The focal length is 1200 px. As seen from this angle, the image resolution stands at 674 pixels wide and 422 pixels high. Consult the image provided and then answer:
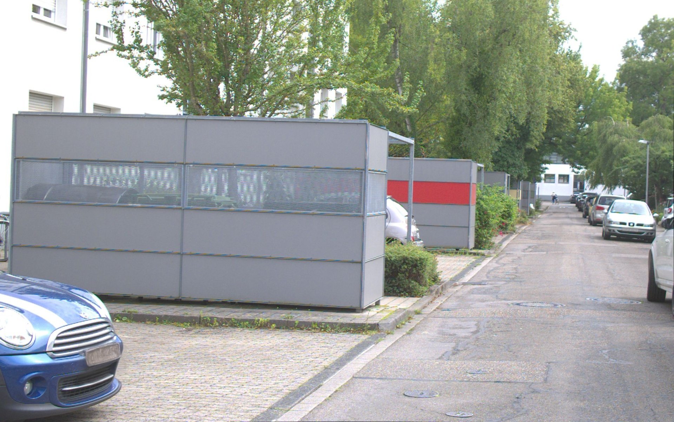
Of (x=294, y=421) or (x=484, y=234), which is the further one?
(x=484, y=234)

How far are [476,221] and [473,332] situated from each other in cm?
1674

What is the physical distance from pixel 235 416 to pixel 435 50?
121 feet

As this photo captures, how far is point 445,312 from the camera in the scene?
15668 mm

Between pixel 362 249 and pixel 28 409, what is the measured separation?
7531mm

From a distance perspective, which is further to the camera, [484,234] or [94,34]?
[484,234]

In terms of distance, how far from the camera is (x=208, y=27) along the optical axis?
19.4 metres

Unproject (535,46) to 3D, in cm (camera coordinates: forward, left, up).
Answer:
(4454, -743, 590)

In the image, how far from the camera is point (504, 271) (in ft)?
78.2

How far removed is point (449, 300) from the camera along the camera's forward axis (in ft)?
56.8

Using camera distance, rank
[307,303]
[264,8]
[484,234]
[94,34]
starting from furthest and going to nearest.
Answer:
[484,234], [94,34], [264,8], [307,303]

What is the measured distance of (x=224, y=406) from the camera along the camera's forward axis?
336 inches

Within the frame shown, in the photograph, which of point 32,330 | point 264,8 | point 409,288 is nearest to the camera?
point 32,330

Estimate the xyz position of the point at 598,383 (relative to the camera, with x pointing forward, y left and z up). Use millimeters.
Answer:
(9815, -2153, -1428)

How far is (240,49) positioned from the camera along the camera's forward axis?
1919 centimetres

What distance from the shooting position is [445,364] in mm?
10783

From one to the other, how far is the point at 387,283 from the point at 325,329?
2420 millimetres

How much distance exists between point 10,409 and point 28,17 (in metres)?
17.7

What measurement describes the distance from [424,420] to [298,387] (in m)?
1.61

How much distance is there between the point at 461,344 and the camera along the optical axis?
40.7 ft

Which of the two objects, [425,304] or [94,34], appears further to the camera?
[94,34]

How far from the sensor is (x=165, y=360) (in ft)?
35.3

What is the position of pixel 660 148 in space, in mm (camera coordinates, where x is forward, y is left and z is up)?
(69919, -18923, 3335)
